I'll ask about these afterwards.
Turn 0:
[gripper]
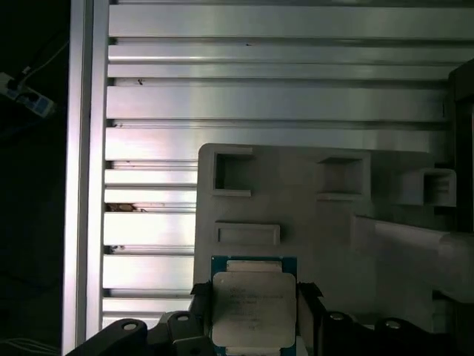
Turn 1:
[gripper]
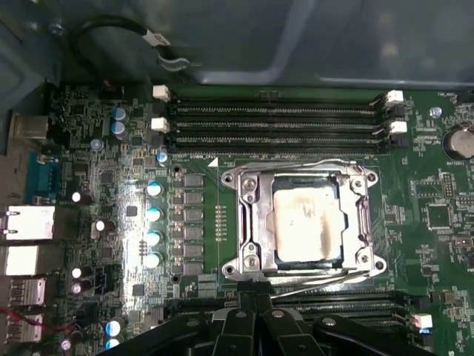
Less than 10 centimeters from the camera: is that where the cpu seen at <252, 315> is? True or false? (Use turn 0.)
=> false
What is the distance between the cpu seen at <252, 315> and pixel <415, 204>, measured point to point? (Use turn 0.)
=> From the cpu seen at <252, 315> to pixel <415, 204> it is 16.9 centimeters.
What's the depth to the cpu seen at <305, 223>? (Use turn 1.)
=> The cpu seen at <305, 223> sits 17.9 centimeters from the camera.
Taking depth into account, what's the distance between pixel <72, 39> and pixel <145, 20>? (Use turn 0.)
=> The real-world distance between pixel <72, 39> and pixel <145, 20> is approximately 7.2 centimeters.
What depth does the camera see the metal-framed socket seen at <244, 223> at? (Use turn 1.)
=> In camera coordinates, the metal-framed socket seen at <244, 223> has a depth of 17.9 centimeters.
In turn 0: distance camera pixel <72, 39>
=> In camera coordinates, pixel <72, 39> has a depth of 27.8 centimeters.
